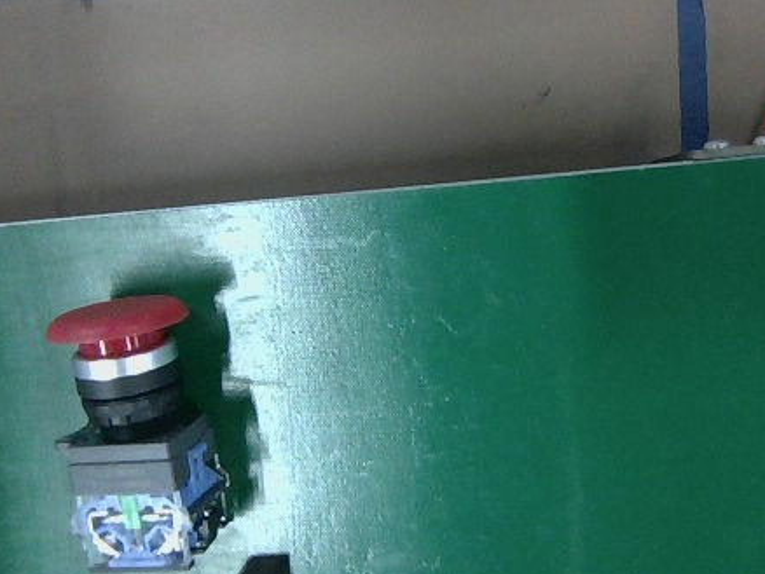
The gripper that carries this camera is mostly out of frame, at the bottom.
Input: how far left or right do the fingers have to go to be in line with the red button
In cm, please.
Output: Left: 11.8 cm
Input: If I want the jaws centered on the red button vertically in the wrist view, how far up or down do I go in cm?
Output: Up: 3.3 cm
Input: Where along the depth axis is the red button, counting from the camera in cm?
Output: 24.0 cm
